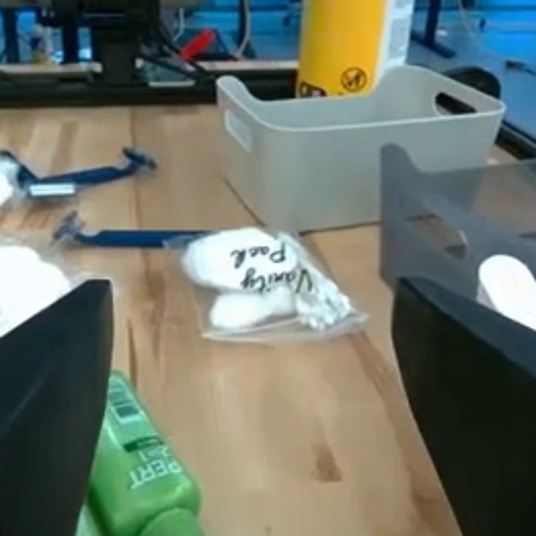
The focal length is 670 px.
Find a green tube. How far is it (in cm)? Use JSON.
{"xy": [146, 500], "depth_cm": 24.3}
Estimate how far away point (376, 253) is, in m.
0.46
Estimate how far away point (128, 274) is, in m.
0.43
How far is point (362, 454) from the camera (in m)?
0.30
